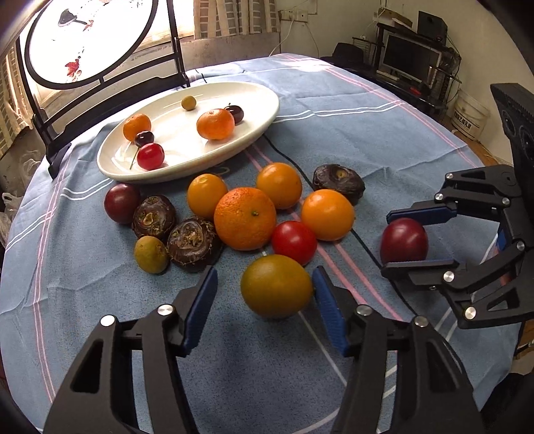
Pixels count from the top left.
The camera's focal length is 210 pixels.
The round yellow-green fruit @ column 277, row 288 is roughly 36mm across.
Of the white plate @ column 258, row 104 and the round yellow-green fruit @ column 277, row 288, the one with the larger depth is the white plate.
